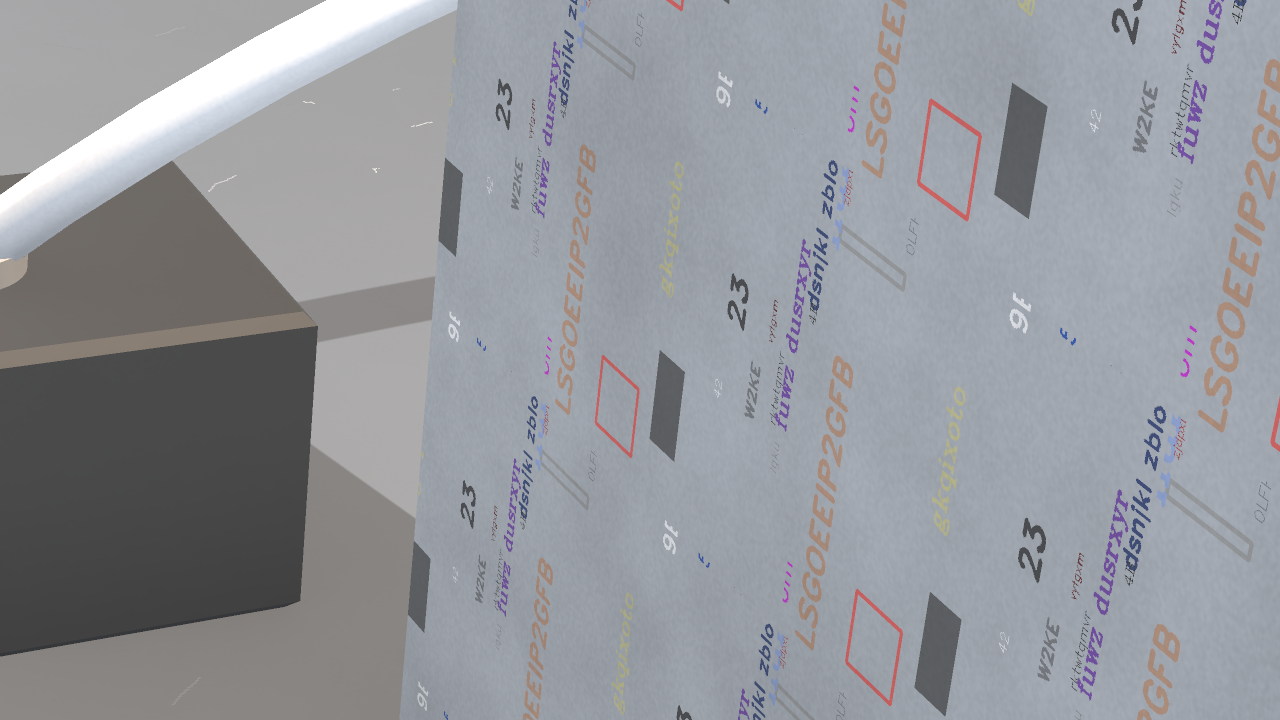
- Is it the case that point (1259, 108) is closer to the camera than point (403, 609)? Answer yes or no.
= Yes.
- What's the depth of point (146, 550) in this frame (millimetres)? Number only.
= 577
- Looking at this photo, what's the depth of point (474, 696) (millimetres)? Number only.
= 526
